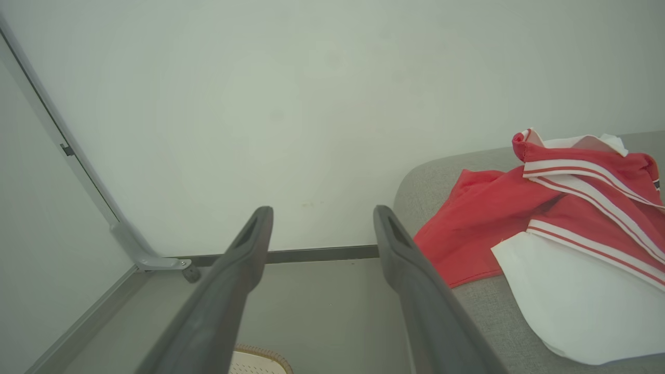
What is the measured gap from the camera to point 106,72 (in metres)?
0.579

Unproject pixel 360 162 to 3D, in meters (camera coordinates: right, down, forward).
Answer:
(0.066, -0.106, 0.623)

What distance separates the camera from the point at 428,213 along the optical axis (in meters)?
0.385

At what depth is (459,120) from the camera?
0.541m

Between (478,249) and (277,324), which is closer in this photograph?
(478,249)

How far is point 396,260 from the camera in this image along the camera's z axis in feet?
0.281

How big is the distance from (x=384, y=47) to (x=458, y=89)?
0.170 meters

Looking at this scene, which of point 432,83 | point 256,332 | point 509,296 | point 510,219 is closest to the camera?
point 509,296

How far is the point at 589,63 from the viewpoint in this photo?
450 millimetres

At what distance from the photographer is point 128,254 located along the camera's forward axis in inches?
32.77

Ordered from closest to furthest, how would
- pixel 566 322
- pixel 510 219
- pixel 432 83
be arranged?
pixel 566 322 < pixel 510 219 < pixel 432 83

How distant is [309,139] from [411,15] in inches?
12.28

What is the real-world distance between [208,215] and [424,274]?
2.645 feet

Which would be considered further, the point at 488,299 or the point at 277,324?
the point at 277,324

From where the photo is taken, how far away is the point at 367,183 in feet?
2.134

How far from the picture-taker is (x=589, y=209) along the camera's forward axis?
9.33 inches

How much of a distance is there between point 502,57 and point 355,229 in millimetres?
505

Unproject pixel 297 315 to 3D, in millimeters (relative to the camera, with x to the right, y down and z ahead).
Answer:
(-91, 280, 661)

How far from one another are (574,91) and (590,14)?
0.132 meters

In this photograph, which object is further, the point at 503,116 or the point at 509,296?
the point at 503,116

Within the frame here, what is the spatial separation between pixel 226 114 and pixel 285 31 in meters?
0.227

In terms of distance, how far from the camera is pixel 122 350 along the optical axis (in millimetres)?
654

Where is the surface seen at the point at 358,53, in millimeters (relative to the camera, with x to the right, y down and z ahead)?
(49, -301, 500)
